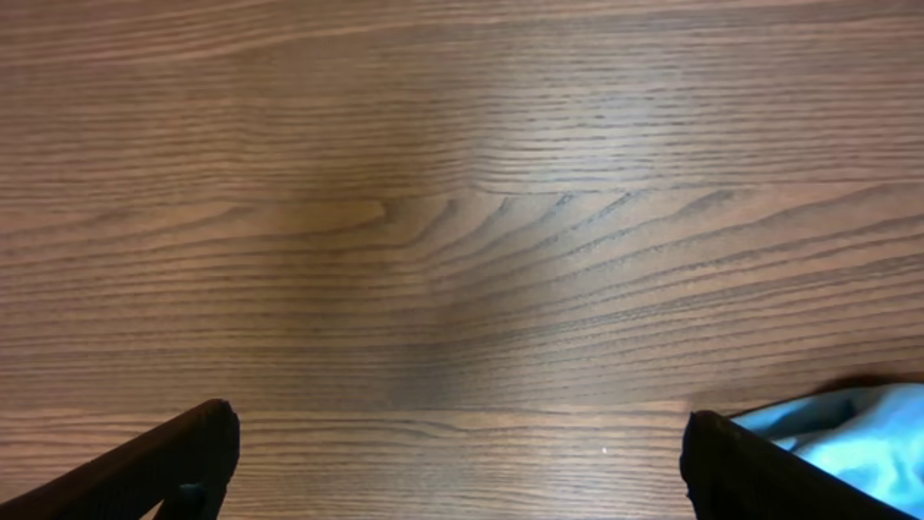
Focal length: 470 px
Q: Left/right offset of the blue cloth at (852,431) with respect to the end effector, in cm? Use a full sentence.
A: The left-right offset of the blue cloth with respect to the end effector is 20.3 cm to the right.
Q: Based on the hand-eye camera, up or down to aim at the blue cloth? Use a full sentence.
A: Aiming the end effector at the blue cloth requires, in the camera image, a move down.
Q: Compute the depth of the blue cloth in camera coordinates. Measure in cm. Use a full sentence.
A: The distance between the lens and the blue cloth is 24.2 cm.
